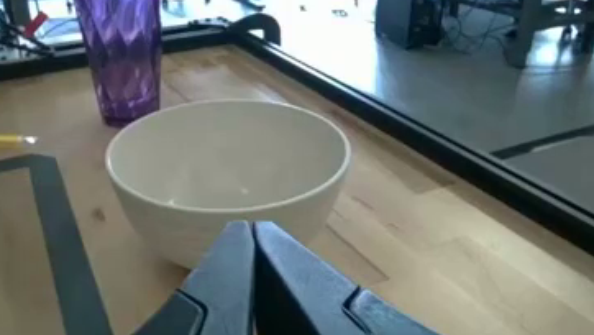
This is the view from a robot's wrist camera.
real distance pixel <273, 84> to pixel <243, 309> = 57.7 cm.
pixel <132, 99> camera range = 50.8 cm.
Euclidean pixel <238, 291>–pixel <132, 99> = 46.8 cm.
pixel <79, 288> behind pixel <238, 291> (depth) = 24.0 cm.
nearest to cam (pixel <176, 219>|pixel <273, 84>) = Pixel <176, 219>.
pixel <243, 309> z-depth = 6.9 cm.
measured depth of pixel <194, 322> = 6.5 cm.
